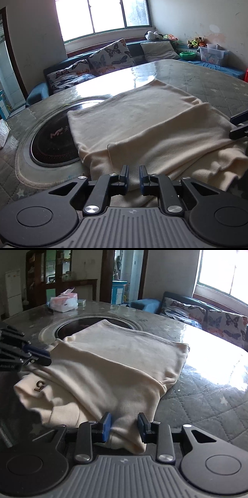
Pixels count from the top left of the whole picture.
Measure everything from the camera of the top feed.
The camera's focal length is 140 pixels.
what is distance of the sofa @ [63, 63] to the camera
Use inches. 69.7 in.
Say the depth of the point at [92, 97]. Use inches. 17.6 in.
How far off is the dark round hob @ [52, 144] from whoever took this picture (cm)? 28.5 cm.
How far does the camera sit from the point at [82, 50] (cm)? 213.1 cm.
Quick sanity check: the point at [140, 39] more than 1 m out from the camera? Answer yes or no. Yes.
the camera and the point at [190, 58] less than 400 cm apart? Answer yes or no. Yes.
